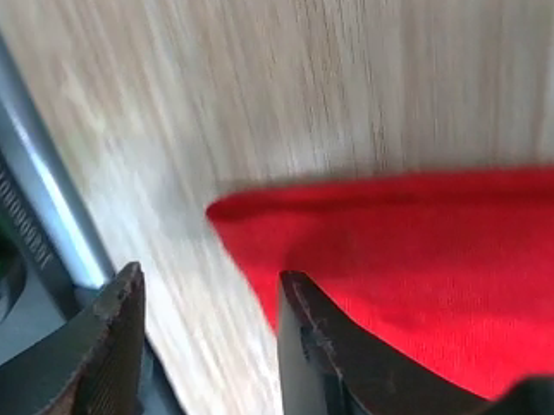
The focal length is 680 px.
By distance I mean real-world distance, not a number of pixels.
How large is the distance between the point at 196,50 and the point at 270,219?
0.040 metres

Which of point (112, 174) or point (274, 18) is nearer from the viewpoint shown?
point (274, 18)

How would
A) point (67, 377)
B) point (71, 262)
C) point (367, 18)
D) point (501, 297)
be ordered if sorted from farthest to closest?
point (71, 262)
point (501, 297)
point (367, 18)
point (67, 377)

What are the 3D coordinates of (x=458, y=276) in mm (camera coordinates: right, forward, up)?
(37, 140, -14)

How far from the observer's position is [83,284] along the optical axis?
0.184 meters

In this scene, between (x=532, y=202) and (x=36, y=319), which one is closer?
(x=532, y=202)

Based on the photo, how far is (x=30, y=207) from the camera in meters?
0.167

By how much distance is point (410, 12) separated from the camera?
0.105m

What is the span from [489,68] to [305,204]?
0.046 meters

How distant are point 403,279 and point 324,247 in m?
0.018

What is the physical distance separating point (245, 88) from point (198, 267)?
57 mm

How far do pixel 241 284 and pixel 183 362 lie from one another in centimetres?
4.7

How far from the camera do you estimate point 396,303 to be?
0.494 feet

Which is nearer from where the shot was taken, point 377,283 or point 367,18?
point 367,18

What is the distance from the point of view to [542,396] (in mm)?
40

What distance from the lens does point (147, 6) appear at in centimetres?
11.7

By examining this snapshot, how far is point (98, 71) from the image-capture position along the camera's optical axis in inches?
5.13

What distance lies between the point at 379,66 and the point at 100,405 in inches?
2.72

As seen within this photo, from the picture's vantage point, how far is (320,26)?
11.1 cm

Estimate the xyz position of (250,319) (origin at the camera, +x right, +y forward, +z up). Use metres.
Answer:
(-0.007, 0.174, -0.029)

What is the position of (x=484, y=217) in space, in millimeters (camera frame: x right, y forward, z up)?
(38, 128, -2)

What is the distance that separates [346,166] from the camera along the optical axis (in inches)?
5.12

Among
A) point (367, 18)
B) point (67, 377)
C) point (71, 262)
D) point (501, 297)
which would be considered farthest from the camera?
point (71, 262)
